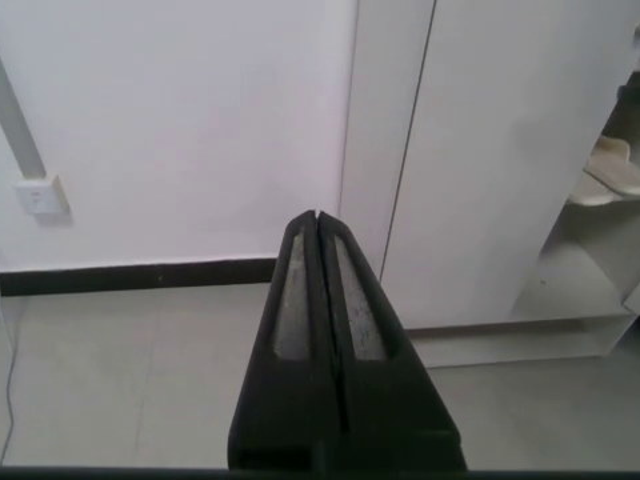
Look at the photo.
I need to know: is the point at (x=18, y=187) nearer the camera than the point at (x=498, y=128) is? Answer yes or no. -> No.
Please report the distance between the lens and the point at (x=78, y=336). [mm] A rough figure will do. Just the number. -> 894
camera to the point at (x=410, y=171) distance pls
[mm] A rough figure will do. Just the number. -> 586
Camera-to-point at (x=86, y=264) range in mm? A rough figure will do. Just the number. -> 936
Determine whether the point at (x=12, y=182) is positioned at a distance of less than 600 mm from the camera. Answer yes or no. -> No.
